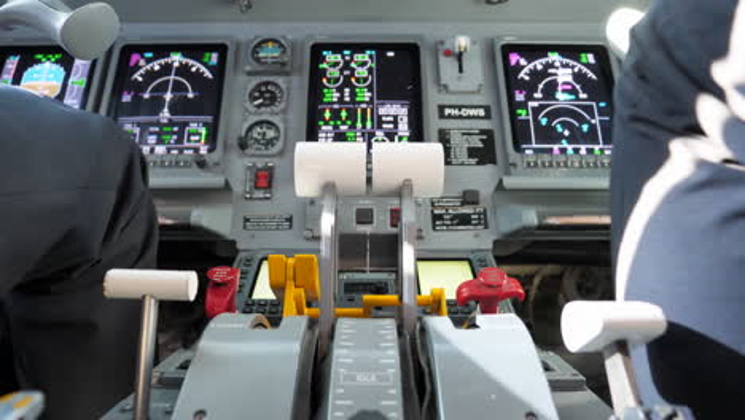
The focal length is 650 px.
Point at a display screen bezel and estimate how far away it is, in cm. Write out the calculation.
Position in the image: (163, 48)
Endpoints: (112, 69), (225, 88)
Size in the image = sqrt((225 - 112)^2 + (88 - 69)^2) = 115 px
Actual size: about 18.4 cm
Depth = focal length * actual size / size in the image = 650 * 18.4 / 115 = 104.0 cm
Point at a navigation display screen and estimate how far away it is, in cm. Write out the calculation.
Position in the image: (171, 96)
Endpoints: (166, 153), (174, 45)
Size in the image = sqrt((174 - 166)^2 + (153 - 45)^2) = 108 px
Actual size: about 17.1 cm
Depth = focal length * actual size / size in the image = 650 * 17.1 / 108 = 102.9 cm
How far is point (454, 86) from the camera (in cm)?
103.5
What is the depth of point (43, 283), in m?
0.586
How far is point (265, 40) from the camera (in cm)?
106.6
